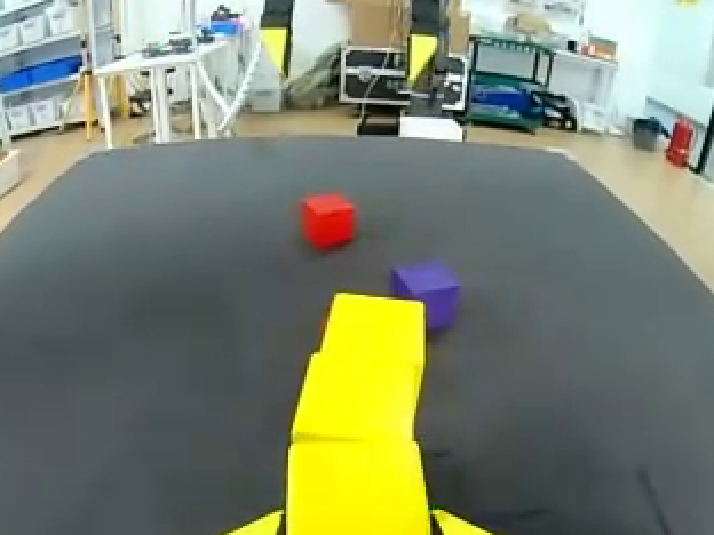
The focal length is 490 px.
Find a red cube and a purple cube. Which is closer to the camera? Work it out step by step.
Red cube: pixel (328, 216), depth ≈ 34.9 cm
Purple cube: pixel (431, 280), depth ≈ 28.3 cm
Depths: 28.3 < 34.9
Answer: purple cube
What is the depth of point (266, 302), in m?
0.30
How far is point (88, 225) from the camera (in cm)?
38.2
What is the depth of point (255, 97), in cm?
359.0
